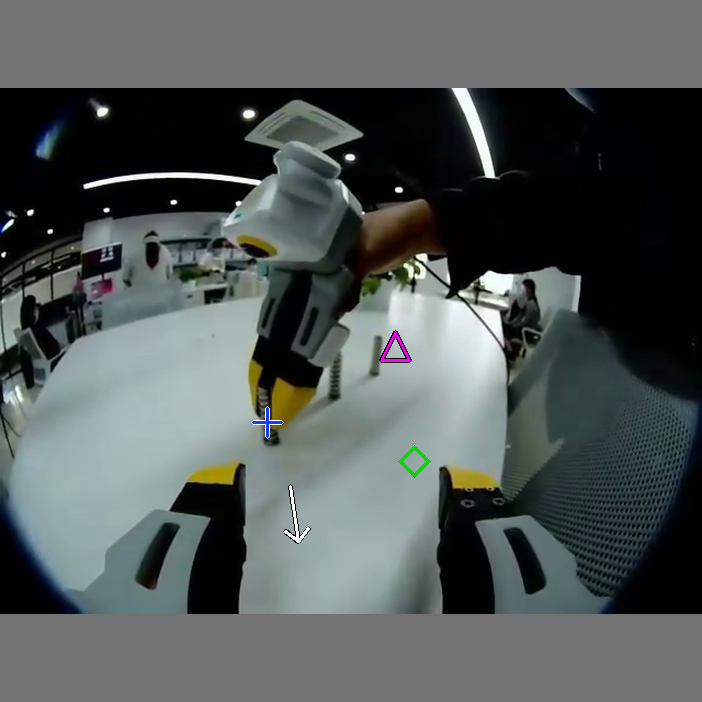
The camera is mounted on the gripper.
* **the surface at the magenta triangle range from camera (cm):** 49
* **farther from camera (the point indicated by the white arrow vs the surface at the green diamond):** surface at the green diamond
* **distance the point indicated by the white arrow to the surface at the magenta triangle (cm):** 43
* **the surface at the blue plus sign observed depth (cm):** 18
